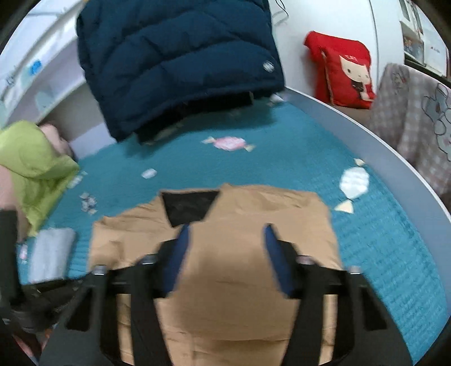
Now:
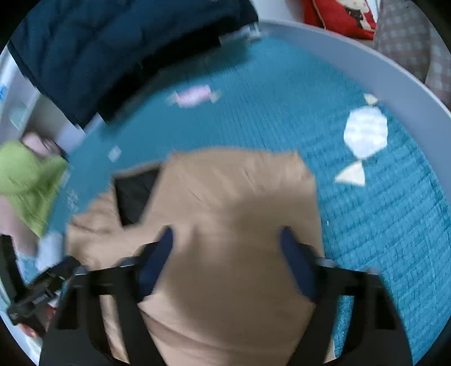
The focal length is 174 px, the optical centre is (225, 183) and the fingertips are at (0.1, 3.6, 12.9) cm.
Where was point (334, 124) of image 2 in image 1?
[334, 177]
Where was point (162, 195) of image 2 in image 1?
[216, 212]
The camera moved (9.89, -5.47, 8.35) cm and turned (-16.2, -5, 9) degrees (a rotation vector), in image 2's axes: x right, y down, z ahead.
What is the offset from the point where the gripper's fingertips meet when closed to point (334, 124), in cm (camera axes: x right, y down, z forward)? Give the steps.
Match in image 1: (334, 177)
Lens distortion: too large to triangulate
Depth by eye ≈ 19.4 cm
Right of the camera ≈ 14.9 cm
Down from the camera ≈ -8.1 cm
Offset = (right, down, depth) - fingertips = (14.9, -8.1, 19.4) - (0.1, 3.6, 12.9) = (14.8, -11.7, 6.5) cm
Between the fingers? no
